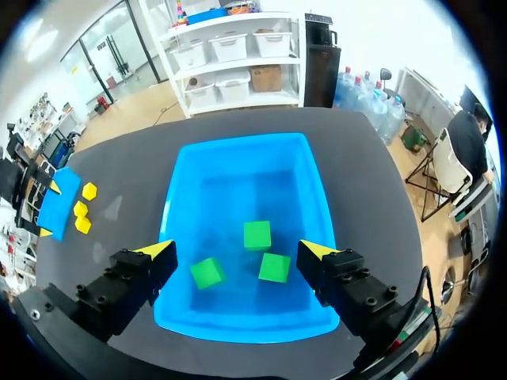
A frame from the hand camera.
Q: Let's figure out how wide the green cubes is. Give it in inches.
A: 1.2
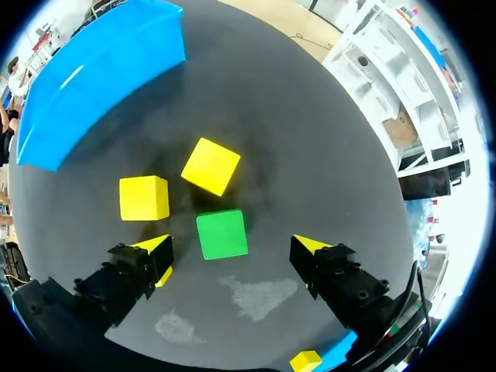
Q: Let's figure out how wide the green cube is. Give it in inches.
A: 1.1
